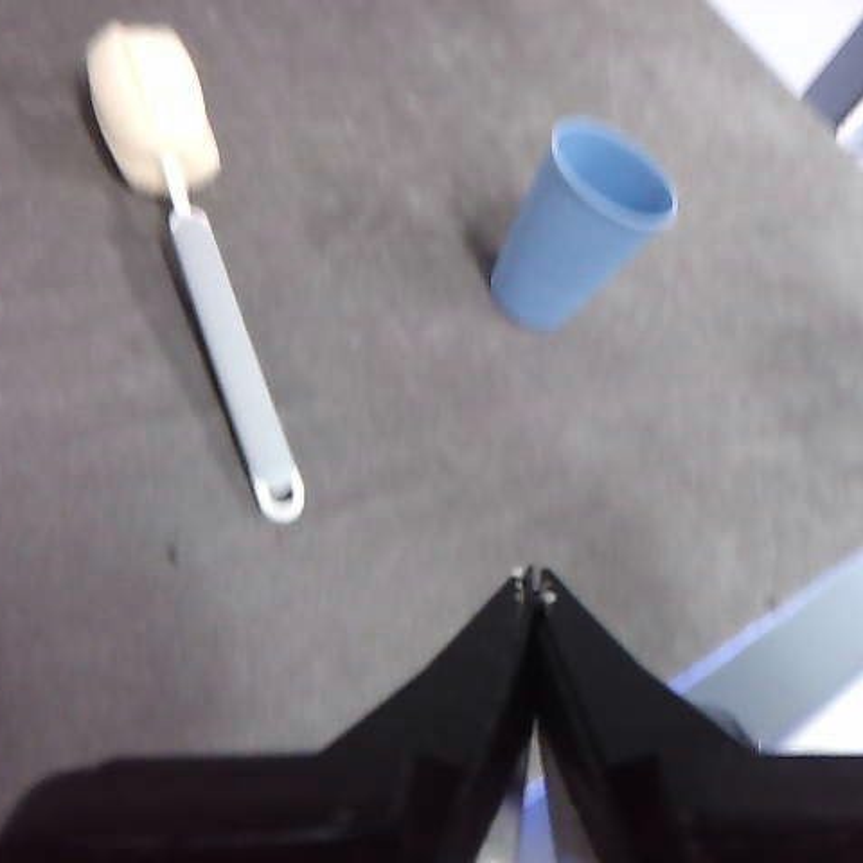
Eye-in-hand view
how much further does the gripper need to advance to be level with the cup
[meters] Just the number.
0.342
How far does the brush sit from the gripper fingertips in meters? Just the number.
0.328
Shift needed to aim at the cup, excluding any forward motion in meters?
0.026 right, then 0.022 up
